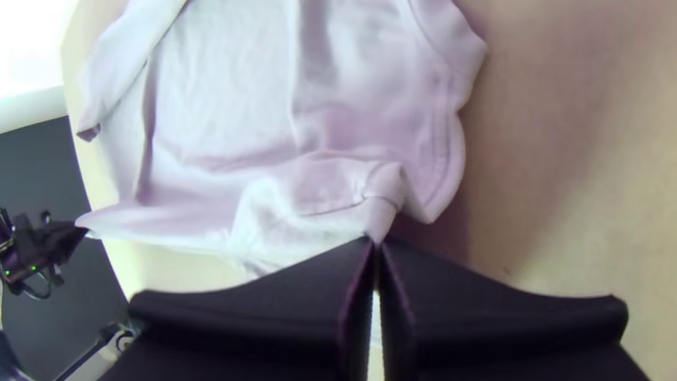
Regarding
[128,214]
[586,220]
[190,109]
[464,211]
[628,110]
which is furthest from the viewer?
[128,214]

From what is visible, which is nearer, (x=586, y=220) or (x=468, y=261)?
(x=586, y=220)

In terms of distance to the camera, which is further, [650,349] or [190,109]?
[190,109]

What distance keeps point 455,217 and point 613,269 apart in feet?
0.306

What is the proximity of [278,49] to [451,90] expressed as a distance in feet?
0.362

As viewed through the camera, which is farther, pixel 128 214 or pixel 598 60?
pixel 128 214

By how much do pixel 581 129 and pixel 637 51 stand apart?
4.6 centimetres

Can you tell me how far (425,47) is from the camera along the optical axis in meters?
0.150

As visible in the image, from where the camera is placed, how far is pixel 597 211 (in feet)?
0.454

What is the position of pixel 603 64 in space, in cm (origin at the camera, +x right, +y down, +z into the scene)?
(11.4, -5.2, 11.6)

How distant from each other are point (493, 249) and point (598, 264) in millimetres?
59

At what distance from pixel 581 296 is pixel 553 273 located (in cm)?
2.3

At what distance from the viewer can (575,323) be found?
0.117 ft

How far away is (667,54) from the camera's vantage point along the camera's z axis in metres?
0.095

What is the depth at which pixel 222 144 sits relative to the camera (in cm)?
26.7

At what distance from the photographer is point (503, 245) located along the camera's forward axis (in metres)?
0.174

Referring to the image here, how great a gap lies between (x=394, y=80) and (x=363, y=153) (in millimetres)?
40

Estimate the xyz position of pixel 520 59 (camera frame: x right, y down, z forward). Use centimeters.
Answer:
(8.2, -5.8, 13.9)

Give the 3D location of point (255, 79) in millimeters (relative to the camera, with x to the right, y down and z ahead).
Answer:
(-56, -72, 224)

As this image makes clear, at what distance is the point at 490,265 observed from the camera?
0.599ft

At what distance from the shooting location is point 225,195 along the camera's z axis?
28.2 centimetres

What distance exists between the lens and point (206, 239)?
0.984ft

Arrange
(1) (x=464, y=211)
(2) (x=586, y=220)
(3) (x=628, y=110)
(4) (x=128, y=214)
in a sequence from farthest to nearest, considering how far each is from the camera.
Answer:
1. (4) (x=128, y=214)
2. (1) (x=464, y=211)
3. (2) (x=586, y=220)
4. (3) (x=628, y=110)
